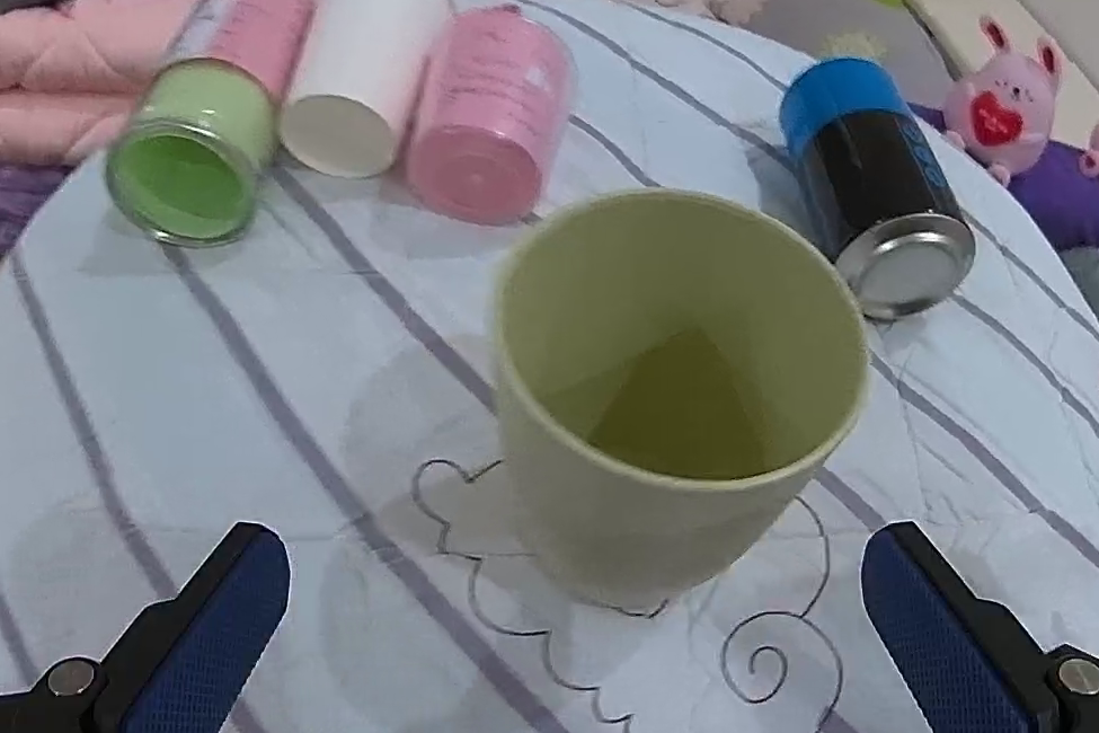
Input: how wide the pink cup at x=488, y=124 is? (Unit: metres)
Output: approx. 0.057 m
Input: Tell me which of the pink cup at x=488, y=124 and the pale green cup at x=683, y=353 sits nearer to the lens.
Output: the pale green cup
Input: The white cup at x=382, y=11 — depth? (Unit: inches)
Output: approx. 10.8 in
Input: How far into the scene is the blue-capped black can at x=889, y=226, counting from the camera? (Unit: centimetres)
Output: approx. 23.9 cm
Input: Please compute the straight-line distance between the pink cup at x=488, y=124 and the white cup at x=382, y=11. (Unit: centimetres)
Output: approx. 8.6 cm
